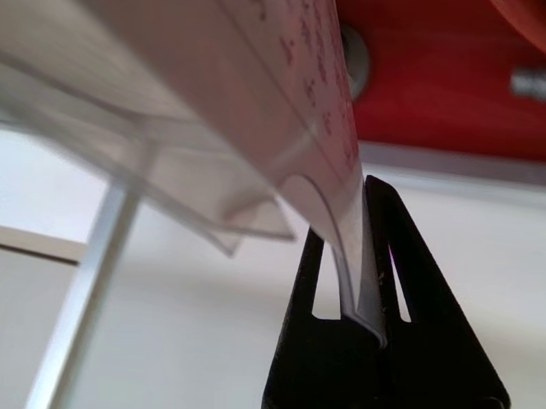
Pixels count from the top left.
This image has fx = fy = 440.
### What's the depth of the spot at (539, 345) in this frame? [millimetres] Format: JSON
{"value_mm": 392}

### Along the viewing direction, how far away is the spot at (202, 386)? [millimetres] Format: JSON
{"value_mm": 471}

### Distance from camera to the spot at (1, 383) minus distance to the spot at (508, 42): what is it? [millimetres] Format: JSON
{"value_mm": 193}

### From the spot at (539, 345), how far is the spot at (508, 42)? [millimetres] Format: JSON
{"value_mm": 314}

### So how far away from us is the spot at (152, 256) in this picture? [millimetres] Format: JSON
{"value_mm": 512}

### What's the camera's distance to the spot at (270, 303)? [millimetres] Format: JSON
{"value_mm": 466}

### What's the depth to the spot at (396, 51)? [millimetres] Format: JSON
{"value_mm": 499}

